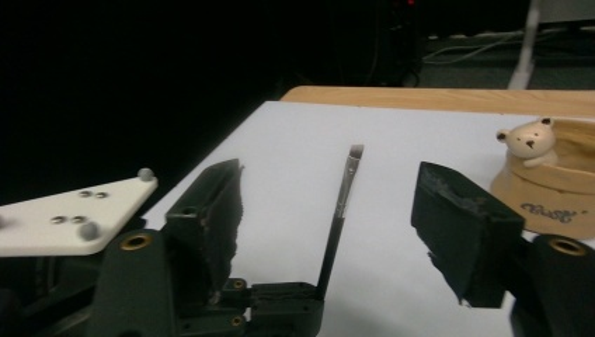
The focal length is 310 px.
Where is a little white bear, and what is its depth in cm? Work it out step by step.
Location: (529, 139)
Endpoints: (524, 124), (529, 166)
Size in the image = √((529 - 524)² + (166 - 124)²) = 42 px
Real size ≈ 3.1 cm
Distance from the camera = focal length · real size / size in the image = 310 · 3.1 / 42 = 22.9 cm
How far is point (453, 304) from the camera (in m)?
0.239
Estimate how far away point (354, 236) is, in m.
0.312
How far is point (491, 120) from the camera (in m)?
0.387
